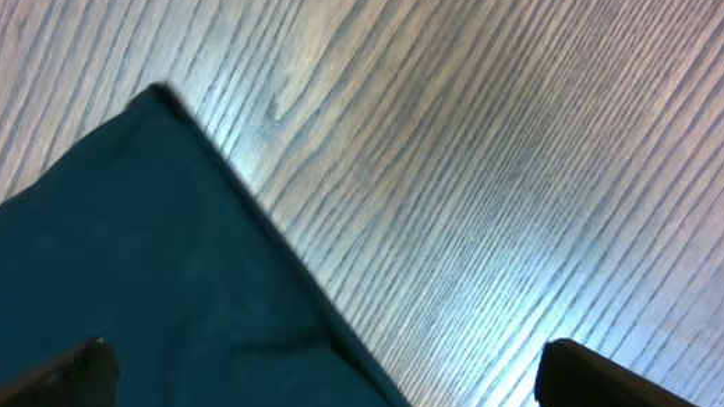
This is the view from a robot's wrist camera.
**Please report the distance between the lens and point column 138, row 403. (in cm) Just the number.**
24.2

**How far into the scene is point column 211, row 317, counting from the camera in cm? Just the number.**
23.4

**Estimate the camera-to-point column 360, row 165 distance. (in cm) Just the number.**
22.4

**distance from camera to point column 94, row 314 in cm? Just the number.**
22.9

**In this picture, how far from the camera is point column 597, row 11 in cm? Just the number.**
21.6

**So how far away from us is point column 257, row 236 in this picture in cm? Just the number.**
22.7

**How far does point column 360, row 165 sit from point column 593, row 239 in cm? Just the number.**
12.5

